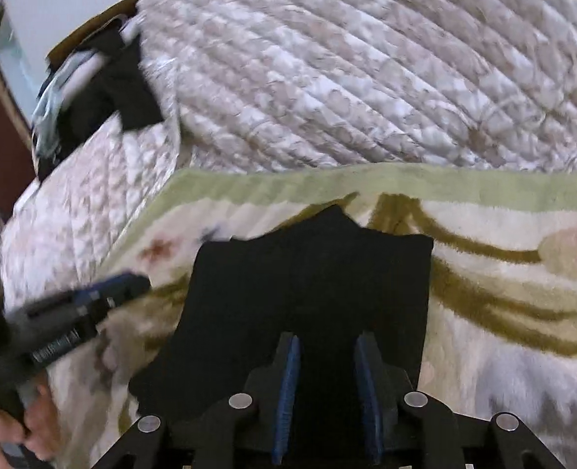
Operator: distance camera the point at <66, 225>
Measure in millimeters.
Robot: 379
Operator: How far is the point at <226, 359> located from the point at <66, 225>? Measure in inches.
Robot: 14.8
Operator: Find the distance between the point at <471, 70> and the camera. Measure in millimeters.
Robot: 254
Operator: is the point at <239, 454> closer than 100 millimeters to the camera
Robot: yes
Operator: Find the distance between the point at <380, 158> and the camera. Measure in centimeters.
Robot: 36.9
